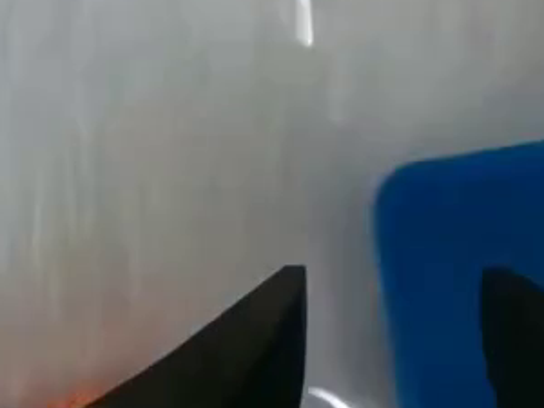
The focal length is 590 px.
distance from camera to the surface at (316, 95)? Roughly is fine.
16 centimeters.

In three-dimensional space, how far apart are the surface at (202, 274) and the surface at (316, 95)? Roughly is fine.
6 centimeters.

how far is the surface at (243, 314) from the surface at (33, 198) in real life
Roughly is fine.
10 centimeters.

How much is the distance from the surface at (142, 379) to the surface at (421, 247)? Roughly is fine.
13 centimeters.

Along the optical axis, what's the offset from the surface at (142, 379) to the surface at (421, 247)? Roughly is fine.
11 centimeters.

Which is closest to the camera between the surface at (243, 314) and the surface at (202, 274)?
The surface at (243, 314).

